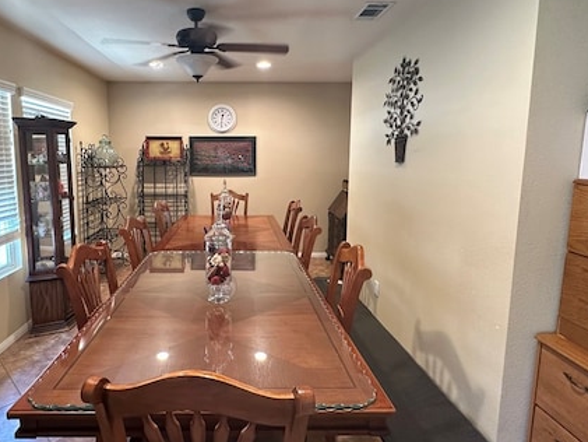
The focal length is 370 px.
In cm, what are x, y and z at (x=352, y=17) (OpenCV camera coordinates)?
(39, -145, 261)

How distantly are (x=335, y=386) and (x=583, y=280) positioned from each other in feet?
3.98

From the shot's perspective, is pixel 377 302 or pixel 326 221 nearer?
pixel 377 302

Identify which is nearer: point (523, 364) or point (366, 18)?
point (523, 364)

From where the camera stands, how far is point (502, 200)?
1836mm

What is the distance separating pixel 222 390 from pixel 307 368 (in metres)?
0.47

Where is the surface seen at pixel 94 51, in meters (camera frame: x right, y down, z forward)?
(-1.89, -1.60, 3.11)

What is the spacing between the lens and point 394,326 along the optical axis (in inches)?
119

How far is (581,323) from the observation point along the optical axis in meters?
1.72

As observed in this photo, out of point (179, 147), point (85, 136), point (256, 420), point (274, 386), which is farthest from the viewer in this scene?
point (179, 147)

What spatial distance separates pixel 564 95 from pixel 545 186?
0.37 meters

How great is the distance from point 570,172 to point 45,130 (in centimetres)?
333

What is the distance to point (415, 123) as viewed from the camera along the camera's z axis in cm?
262

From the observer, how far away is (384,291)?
3.20 m

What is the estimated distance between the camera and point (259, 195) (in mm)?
5205

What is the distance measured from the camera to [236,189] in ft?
16.9

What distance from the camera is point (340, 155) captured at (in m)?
5.30

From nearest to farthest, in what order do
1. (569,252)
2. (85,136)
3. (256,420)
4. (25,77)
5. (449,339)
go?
(256,420) < (569,252) < (449,339) < (25,77) < (85,136)

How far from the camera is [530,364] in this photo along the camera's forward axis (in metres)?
1.89

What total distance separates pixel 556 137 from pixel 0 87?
3.37 metres

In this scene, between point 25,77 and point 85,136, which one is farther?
point 85,136

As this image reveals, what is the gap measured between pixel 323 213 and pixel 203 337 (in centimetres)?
424

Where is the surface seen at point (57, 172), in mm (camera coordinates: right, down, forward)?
(-2017, -412, 2830)
